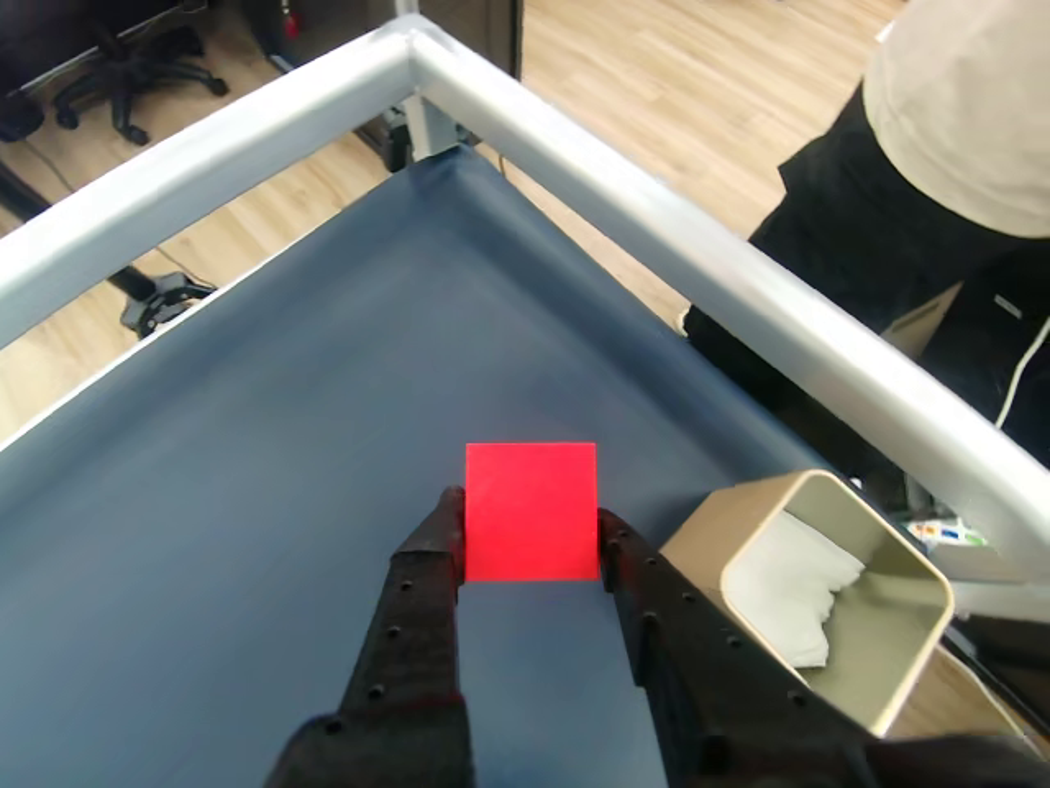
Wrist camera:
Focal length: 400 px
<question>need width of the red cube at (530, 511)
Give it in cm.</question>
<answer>3.9</answer>
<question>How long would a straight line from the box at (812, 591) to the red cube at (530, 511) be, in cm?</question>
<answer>18.7</answer>
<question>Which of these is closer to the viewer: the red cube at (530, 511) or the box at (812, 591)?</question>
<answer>red cube</answer>
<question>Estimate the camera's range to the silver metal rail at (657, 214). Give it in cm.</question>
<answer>20.9</answer>
